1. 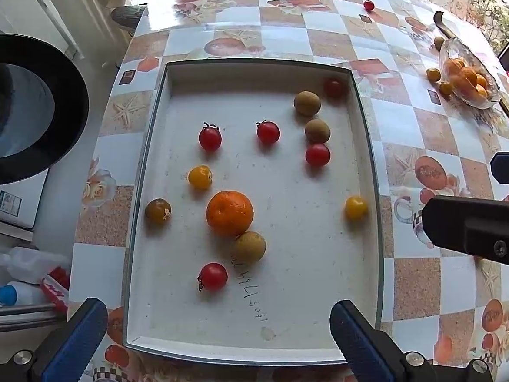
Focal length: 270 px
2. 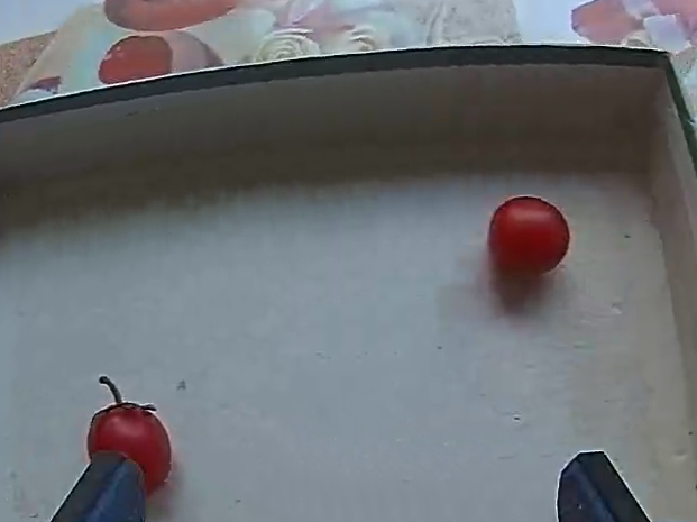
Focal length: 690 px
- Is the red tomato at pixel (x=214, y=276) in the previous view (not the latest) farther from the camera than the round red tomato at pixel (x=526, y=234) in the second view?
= Yes.
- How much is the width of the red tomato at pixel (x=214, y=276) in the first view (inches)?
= 1.0
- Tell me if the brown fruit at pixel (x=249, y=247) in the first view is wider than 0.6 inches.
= Yes.
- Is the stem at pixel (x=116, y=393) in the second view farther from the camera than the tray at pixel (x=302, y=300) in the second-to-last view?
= No.
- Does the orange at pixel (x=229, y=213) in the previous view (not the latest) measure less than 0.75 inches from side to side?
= No.
